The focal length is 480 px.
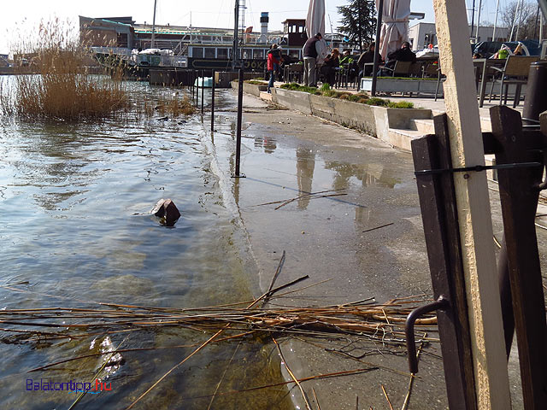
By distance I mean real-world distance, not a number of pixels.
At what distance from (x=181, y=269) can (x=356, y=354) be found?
160cm

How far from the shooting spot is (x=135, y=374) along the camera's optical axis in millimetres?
2168

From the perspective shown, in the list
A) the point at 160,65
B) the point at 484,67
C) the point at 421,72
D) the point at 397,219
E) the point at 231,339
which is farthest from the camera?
the point at 160,65

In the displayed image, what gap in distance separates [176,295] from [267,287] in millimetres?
563

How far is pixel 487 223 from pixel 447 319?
29cm

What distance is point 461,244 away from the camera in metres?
1.28

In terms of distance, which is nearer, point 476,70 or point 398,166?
point 398,166

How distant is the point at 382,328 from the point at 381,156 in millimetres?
5109

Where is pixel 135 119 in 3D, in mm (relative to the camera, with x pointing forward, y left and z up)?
(12727, 3632, 2260)

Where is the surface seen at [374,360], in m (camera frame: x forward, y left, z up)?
(2.13, -0.45, -0.68)

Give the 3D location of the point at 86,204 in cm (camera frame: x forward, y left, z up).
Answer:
(509, 196, 0)

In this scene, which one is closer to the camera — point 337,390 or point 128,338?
point 337,390

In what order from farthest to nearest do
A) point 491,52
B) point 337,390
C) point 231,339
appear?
point 491,52 > point 231,339 > point 337,390

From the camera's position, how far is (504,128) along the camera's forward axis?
4.24 feet

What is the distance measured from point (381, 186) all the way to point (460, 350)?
4273 mm

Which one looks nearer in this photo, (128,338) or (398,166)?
(128,338)

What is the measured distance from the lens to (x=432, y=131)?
7078mm

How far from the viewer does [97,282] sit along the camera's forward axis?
3164 millimetres

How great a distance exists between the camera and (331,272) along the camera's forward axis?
3158 mm

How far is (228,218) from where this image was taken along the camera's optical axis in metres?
4.46

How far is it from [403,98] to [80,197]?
880cm

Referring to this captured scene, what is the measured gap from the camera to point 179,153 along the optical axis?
8.09 m

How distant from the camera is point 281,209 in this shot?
181 inches
